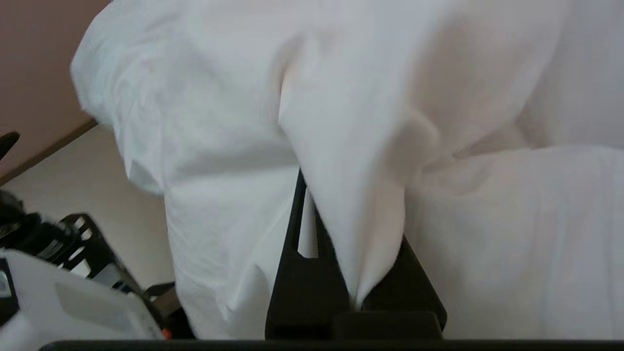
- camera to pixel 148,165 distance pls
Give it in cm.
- 46.9 cm
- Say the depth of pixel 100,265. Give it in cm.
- 62.2 cm
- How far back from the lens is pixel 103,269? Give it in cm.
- 61.1 cm
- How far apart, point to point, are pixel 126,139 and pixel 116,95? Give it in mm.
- 232 mm
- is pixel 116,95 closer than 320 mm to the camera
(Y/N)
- N
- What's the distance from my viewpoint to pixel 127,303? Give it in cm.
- 50.4 cm
